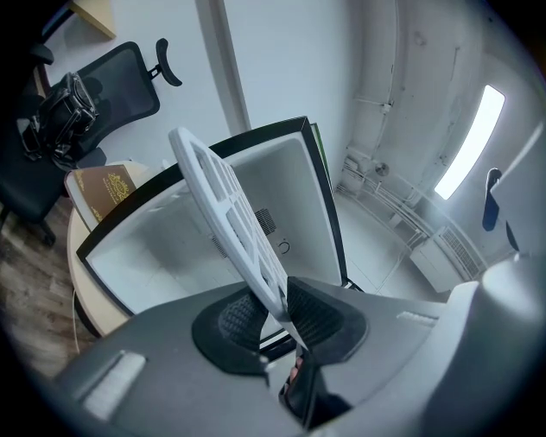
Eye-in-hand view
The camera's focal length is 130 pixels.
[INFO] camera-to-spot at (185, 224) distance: 31.6 cm.
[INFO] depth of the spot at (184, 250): 33.0 cm.
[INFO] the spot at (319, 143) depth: 21.4 cm.
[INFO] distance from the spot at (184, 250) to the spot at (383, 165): 204.8 cm.
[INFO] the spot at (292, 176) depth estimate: 23.9 cm.
